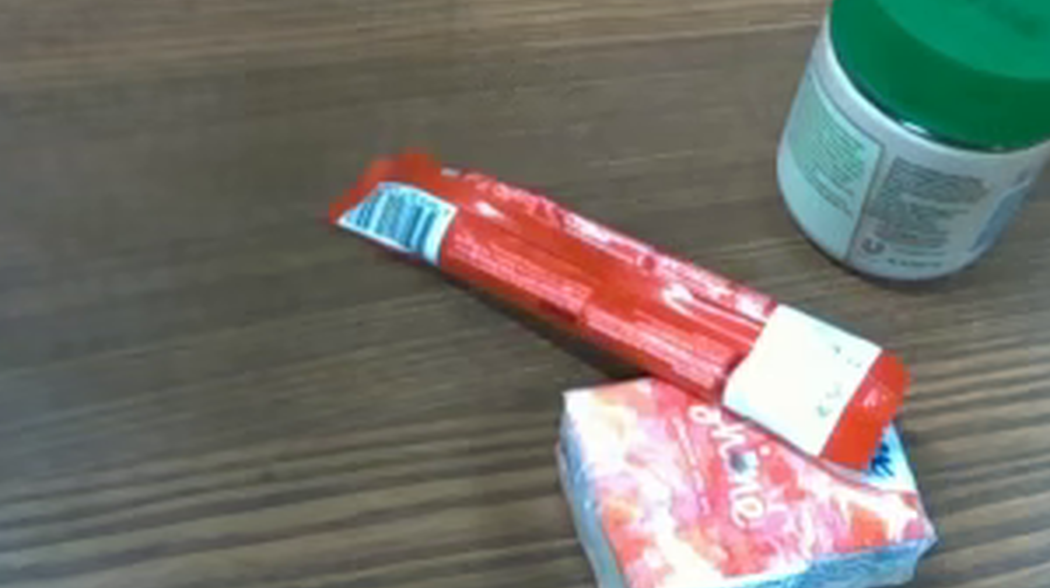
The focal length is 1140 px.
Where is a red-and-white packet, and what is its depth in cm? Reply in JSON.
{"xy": [750, 355], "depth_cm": 25.2}
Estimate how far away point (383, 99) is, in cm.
32.0
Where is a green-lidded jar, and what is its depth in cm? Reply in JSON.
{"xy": [967, 40], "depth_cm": 25.1}
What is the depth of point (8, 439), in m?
0.250
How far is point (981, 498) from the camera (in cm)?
28.5
